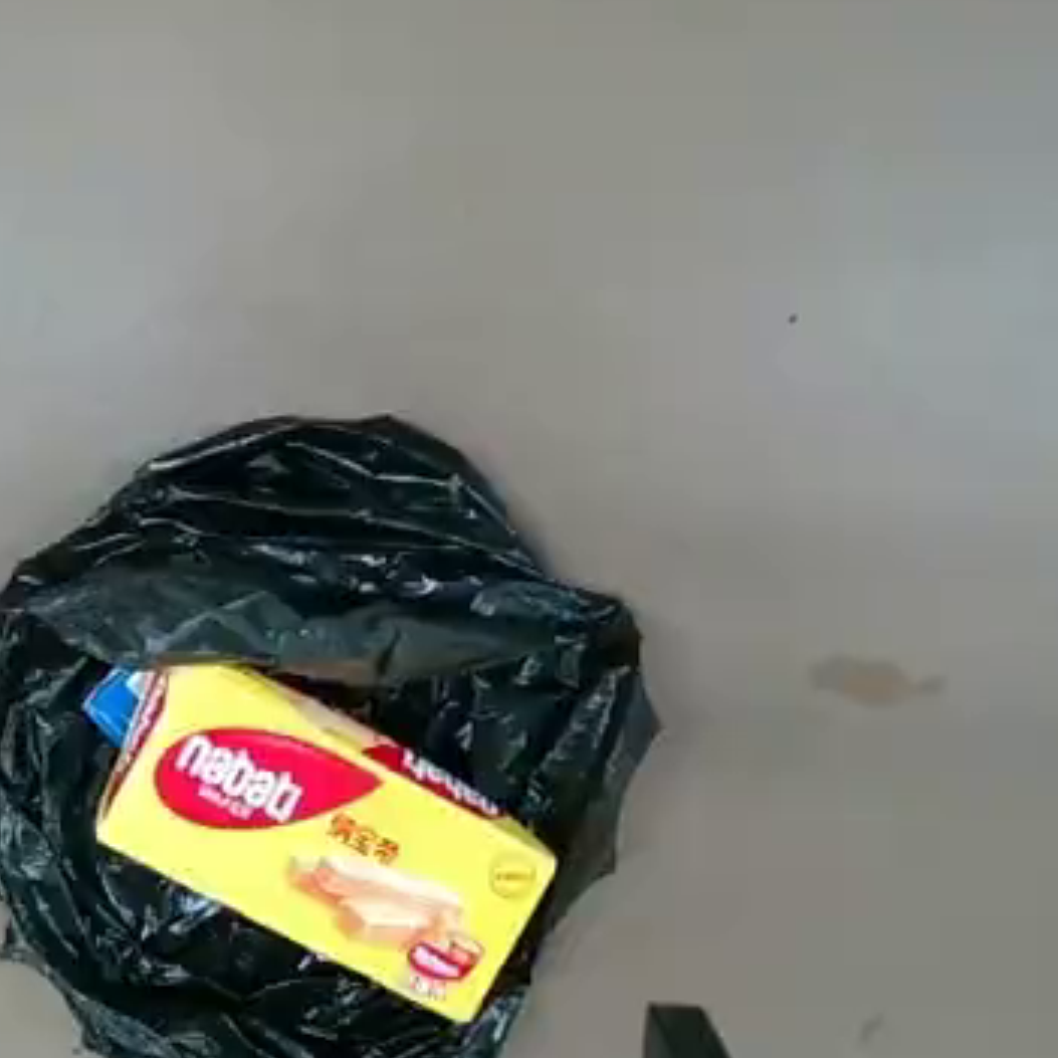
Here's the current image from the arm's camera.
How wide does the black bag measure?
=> Approximately 32.9 cm.
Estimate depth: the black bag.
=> Approximately 56.7 cm.
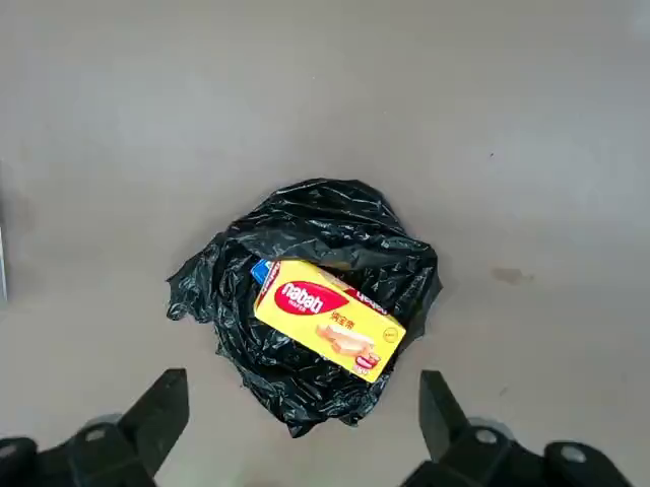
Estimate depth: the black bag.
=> Approximately 57.1 cm.
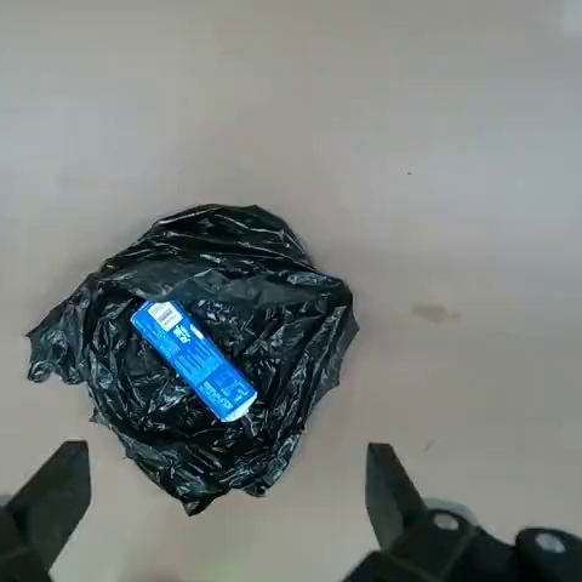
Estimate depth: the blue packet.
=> Approximately 55.7 cm.
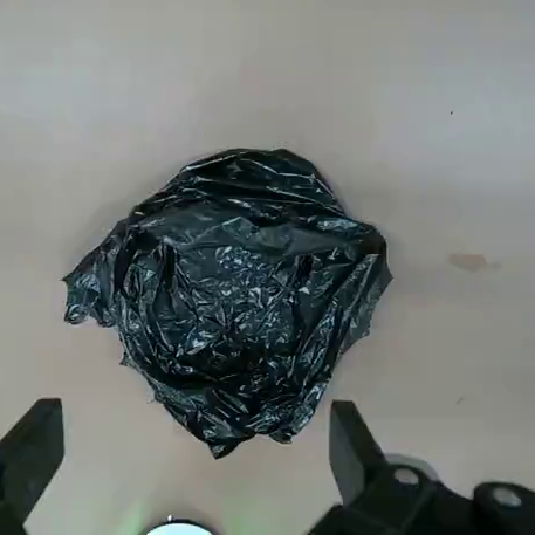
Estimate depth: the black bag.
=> Approximately 59.7 cm.
